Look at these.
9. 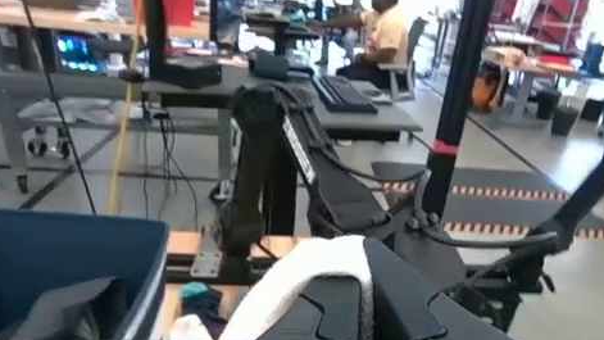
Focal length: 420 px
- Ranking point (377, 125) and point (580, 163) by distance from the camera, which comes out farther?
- It's point (580, 163).
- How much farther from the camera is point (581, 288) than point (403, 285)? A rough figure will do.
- 7 feet more distance.
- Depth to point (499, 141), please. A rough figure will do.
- It's 14 feet away.
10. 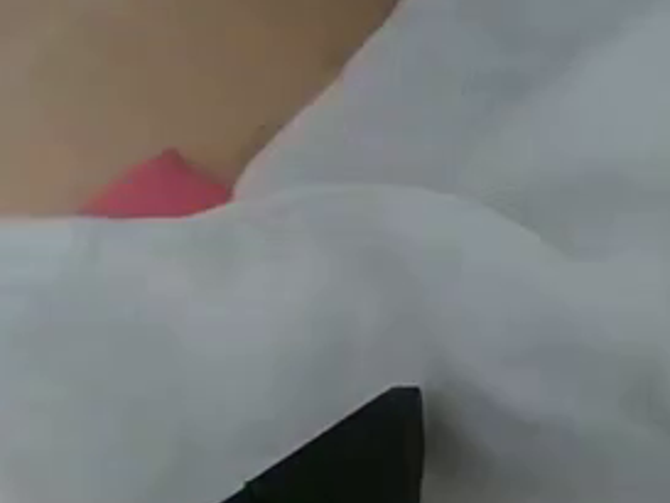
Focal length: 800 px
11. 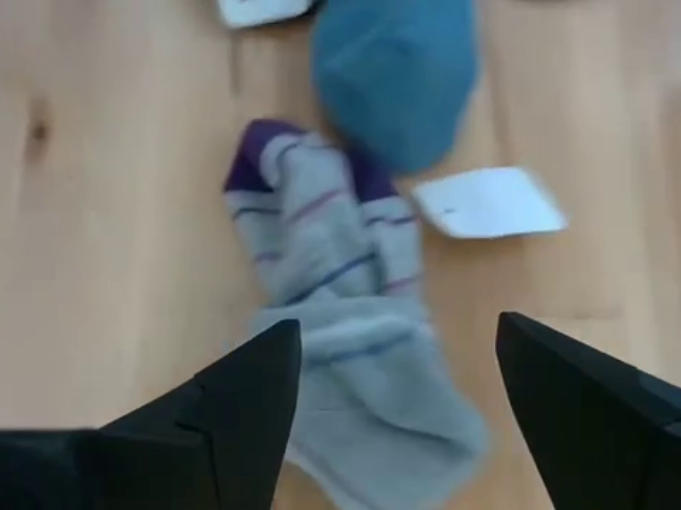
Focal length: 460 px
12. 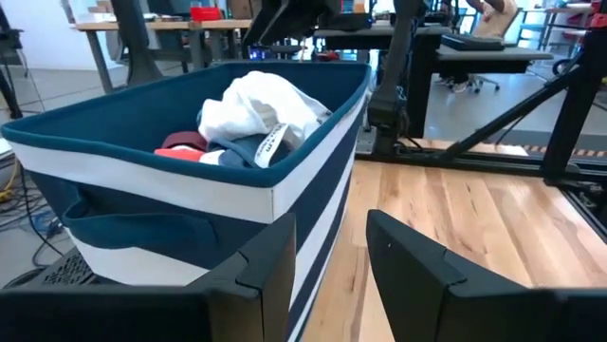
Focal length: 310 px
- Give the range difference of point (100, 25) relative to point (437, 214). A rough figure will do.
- Estimated 7 feet.
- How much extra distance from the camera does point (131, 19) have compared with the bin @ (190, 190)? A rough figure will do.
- Point (131, 19) sits 5 feet further back.
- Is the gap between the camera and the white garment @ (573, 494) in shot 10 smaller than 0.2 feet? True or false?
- False.
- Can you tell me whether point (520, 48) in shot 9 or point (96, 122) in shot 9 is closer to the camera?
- Going with point (96, 122) in shot 9.
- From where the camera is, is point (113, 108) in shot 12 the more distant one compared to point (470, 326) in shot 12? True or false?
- True.
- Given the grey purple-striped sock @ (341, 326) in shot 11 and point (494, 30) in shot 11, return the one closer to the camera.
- The nearer one is the grey purple-striped sock @ (341, 326) in shot 11.
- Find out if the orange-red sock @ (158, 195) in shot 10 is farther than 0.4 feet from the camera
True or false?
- True.
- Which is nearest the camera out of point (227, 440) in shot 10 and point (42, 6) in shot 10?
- I'd say point (227, 440) in shot 10.
